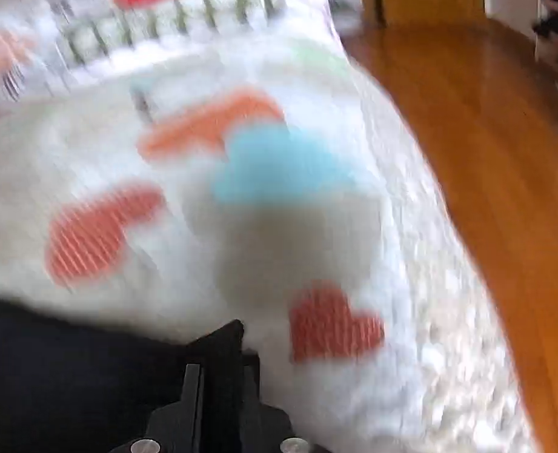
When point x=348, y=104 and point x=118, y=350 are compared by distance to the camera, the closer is point x=118, y=350.
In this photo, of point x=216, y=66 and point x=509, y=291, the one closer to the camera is point x=216, y=66.
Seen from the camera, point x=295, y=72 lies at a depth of 364mm.
